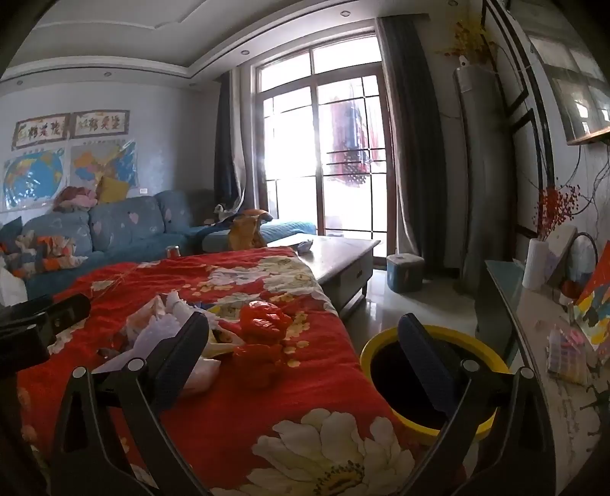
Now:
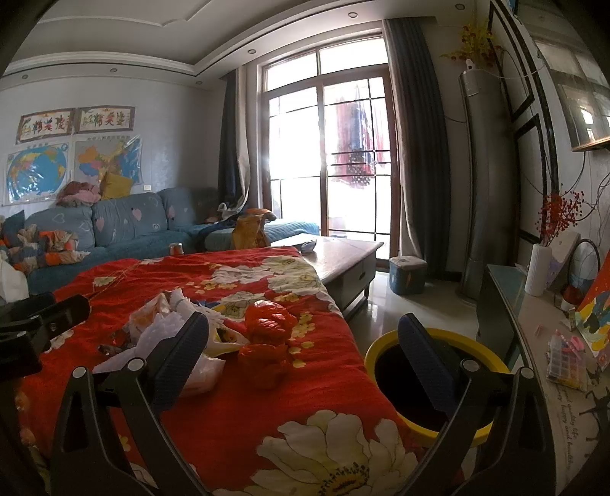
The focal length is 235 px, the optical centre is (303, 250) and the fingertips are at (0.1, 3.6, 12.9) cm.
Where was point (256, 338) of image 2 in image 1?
[251, 339]
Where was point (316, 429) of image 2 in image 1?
[310, 428]
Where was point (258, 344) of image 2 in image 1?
[253, 344]
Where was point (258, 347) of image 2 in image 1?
[252, 347]
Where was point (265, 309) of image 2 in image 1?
[260, 309]
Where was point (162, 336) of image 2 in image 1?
[160, 337]
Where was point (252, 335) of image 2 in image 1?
[247, 336]
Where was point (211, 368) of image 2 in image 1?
[207, 368]
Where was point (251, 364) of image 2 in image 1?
[246, 365]
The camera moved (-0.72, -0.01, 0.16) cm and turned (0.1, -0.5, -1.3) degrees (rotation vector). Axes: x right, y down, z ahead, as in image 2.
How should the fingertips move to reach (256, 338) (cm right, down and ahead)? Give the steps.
In image 1: (251, 339)
Lens distortion: small
With the camera's turn undone = (251, 339) rotated by (-0.1, 0.5, 1.3) degrees = (251, 338)
Shift in x = 251 − 256 = -5 px, too small to triangulate
Depth by eye ≈ 26.3 cm
Right of the camera ≈ -5.6 cm
Down from the camera ≈ 10.6 cm
Offset = (right, down, depth) − fingertips = (-5.6, 10.6, 26.3) − (0.1, 3.6, 12.9) = (-5.7, 7.0, 13.4) cm
Is that point where the fingertips would close? no
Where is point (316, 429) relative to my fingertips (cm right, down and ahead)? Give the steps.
In image 1: (310, 428)
Lens distortion: too large to triangulate
Depth by eye ≈ 16.2 cm
Right of the camera ≈ 1.2 cm
Down from the camera ≈ 15.8 cm
Offset = (right, down, depth) − fingertips = (1.2, 15.8, 16.2) − (0.1, 3.6, 12.9) = (1.1, 12.2, 3.3) cm
Is that point where the fingertips would close? no
